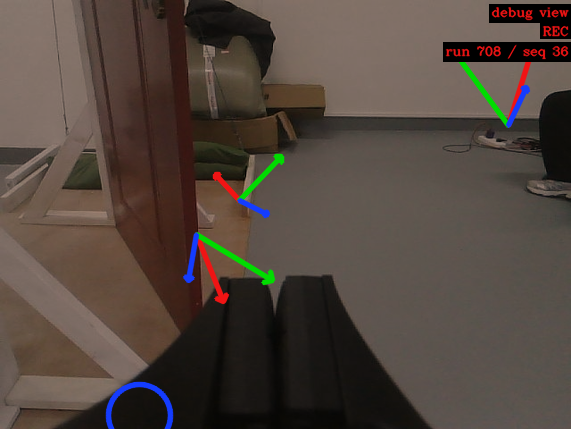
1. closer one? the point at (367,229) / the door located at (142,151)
The door located at (142,151) is nearer the lens.
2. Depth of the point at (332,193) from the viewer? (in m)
I'd estimate 2.41 m.
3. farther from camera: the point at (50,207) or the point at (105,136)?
The point at (50,207) is the farther one.
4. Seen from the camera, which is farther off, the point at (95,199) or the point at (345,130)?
I'd go with the point at (345,130).
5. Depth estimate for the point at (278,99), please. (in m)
The depth is 3.11 m.
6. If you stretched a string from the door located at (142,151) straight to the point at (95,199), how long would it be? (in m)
roughly 1.06 m
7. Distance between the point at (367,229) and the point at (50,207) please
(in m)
They're about 1.53 m apart.
